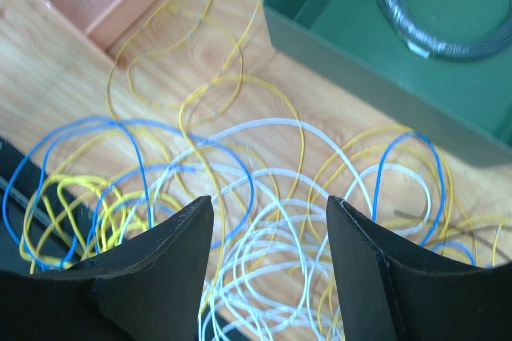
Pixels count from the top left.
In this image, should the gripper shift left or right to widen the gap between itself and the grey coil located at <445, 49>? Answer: Left
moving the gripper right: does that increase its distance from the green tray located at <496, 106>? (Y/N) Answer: N
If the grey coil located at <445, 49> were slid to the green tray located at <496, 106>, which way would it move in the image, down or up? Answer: Down
